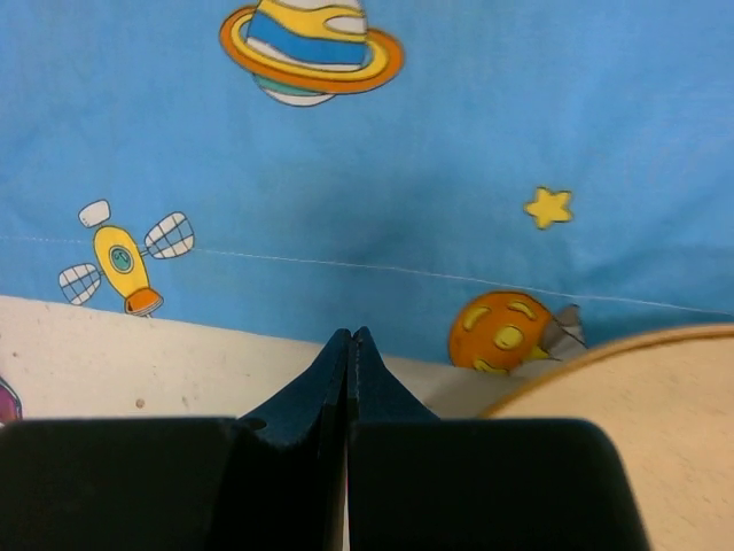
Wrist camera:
please estimate depth for the plate at (642, 414)
The camera sees the plate at (642, 414) at a depth of 13.2 cm.
please estimate depth for the spot at (193, 118)
The camera sees the spot at (193, 118) at a depth of 15.4 cm.
please estimate depth for the spot at (358, 491)
The camera sees the spot at (358, 491) at a depth of 3.0 cm.
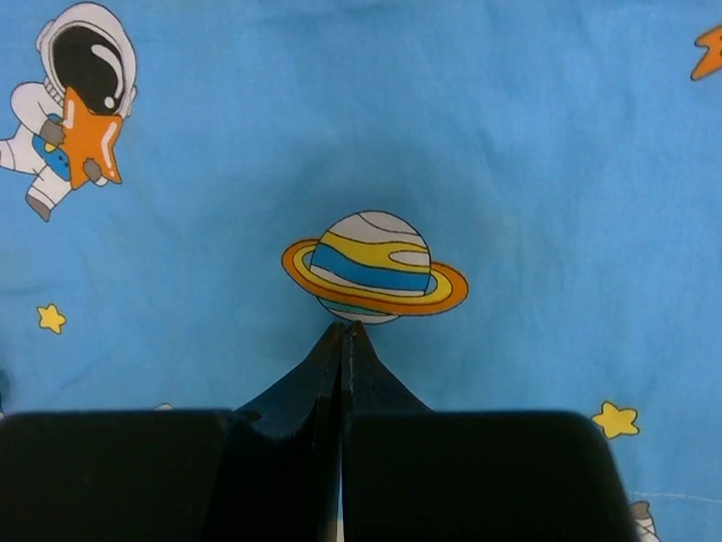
please estimate depth for the mat at (508, 136)
The camera sees the mat at (508, 136) at a depth of 12.3 cm.
please estimate depth for the spot at (404, 22)
The camera sees the spot at (404, 22) at a depth of 12.1 cm.
please estimate depth for the spot at (222, 366)
The camera sees the spot at (222, 366) at a depth of 16.4 cm.
